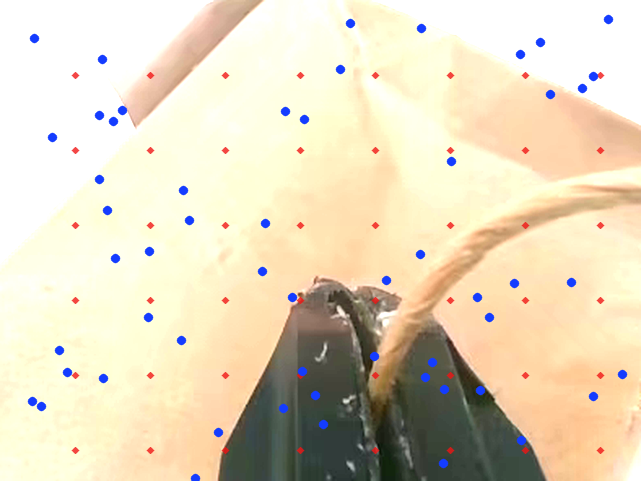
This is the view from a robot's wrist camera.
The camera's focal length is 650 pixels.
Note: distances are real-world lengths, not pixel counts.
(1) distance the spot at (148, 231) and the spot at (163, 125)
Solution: around 2.6 centimeters
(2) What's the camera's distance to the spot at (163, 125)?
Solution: around 13.6 centimeters
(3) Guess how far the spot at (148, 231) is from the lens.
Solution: around 12.3 centimeters
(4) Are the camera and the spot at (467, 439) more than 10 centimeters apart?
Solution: no
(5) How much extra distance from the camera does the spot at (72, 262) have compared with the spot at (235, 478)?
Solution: around 5.5 centimeters
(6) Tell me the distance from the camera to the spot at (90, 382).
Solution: around 10.6 centimeters
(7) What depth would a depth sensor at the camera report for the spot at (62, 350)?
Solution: around 10.9 centimeters
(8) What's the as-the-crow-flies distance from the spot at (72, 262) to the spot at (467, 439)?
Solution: around 8.4 centimeters
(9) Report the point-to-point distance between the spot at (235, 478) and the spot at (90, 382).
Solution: around 5.3 centimeters
